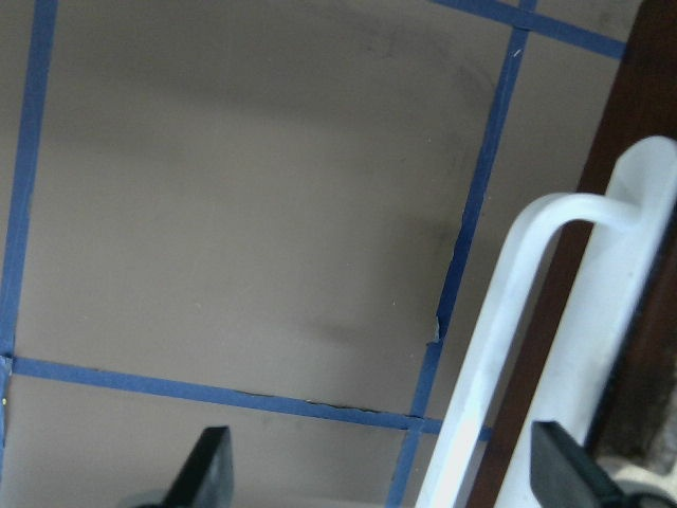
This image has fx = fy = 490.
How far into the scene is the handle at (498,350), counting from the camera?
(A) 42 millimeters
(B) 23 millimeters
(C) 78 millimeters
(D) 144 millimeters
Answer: D
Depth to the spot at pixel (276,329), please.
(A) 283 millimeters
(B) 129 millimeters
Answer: A
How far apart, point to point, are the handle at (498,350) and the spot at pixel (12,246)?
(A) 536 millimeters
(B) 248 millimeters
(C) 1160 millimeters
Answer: B
